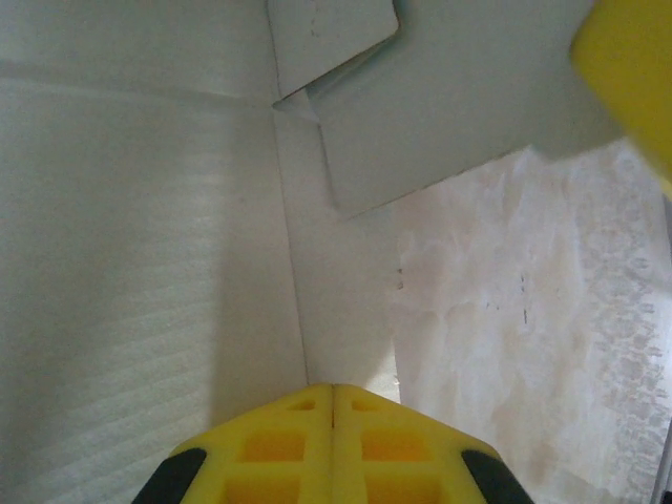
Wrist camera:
What's the depth of point (259, 450) in this frame?
(a) 0.033m
(b) 0.072m
(c) 0.158m
(d) 0.015m
b

Give me the range from the camera to point (209, 389).
(a) 0.082m
(b) 0.042m
(c) 0.161m
(d) 0.316m
a

Depth of point (578, 462) minus depth of point (366, 36)?
(a) 0.026m
(b) 0.132m
(c) 0.077m
(d) 0.045m
b

dist point (366, 36) to point (578, 462)?
(a) 0.233m
(b) 0.497m
a

Point (340, 369) is less than 0.06m from camera, true?
(a) Yes
(b) No
b

what depth is point (247, 257) at
(a) 0.050m
(b) 0.089m
b

How far from the camera would you say point (606, 160) is?
(a) 0.569m
(b) 1.190m
(c) 0.272m
c

Checking: how far is point (209, 389) from point (247, 257)?
(a) 0.049m
(b) 0.009m
(c) 0.016m
(d) 0.028m
d

